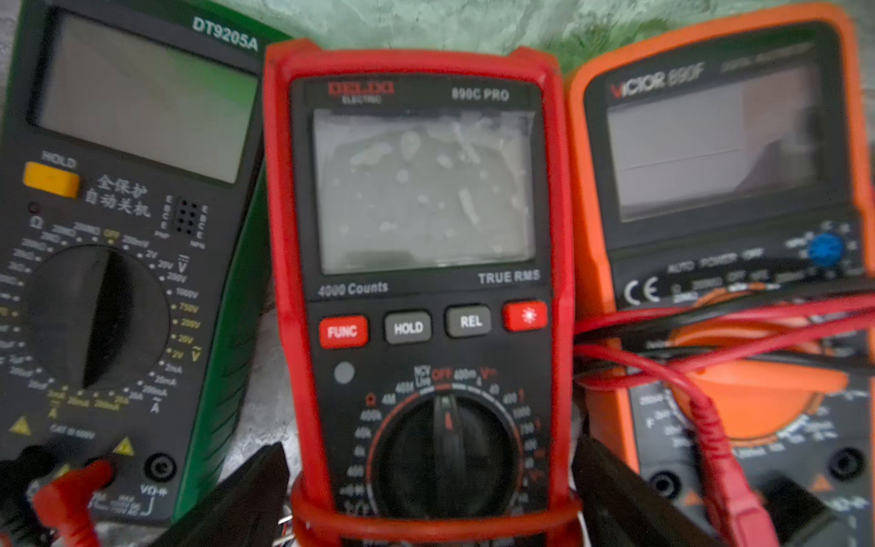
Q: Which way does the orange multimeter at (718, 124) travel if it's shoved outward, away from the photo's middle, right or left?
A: right
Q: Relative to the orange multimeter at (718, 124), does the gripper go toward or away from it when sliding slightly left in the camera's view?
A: away from
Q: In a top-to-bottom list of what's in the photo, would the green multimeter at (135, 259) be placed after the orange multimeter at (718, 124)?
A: yes
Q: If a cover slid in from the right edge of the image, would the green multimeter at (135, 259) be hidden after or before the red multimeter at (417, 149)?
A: after
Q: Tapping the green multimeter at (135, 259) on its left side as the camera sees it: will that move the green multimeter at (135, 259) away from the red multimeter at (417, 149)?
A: no
